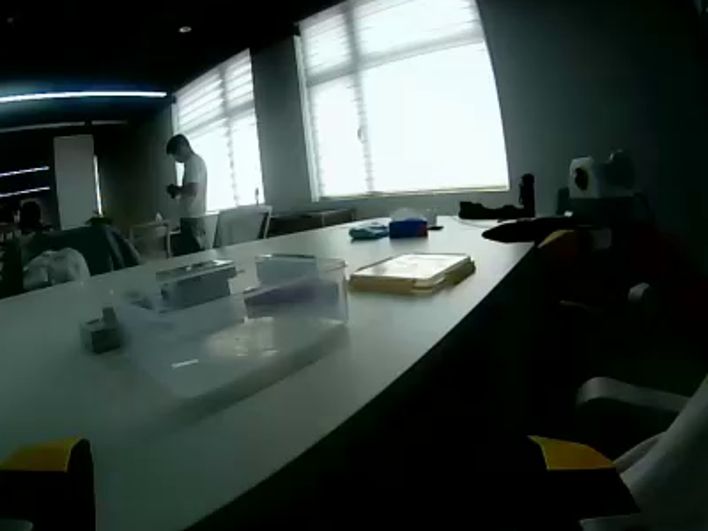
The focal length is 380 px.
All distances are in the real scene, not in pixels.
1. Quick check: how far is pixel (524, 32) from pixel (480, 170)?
109cm
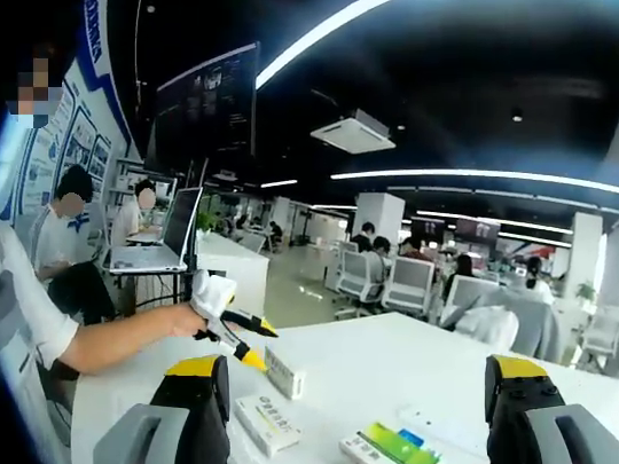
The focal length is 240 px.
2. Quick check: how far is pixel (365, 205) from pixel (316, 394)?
516cm
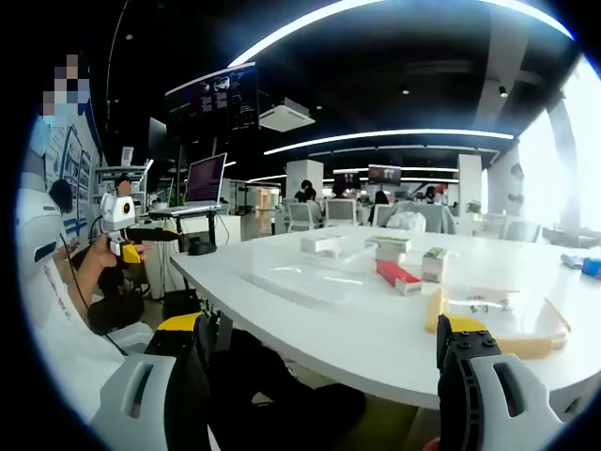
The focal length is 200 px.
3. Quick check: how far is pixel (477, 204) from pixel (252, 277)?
403cm
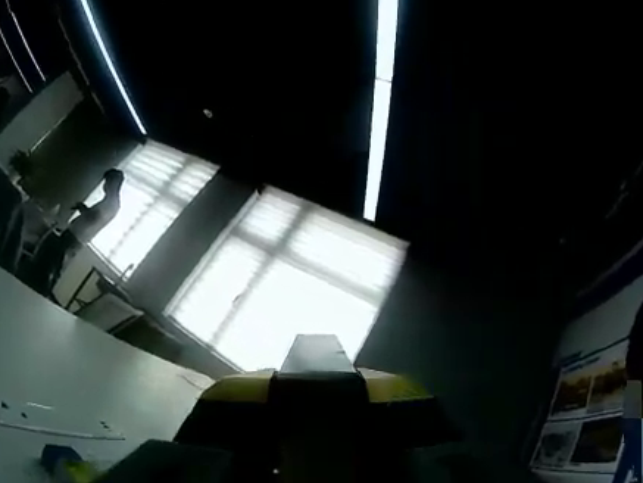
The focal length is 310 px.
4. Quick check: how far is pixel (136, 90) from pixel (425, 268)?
457cm
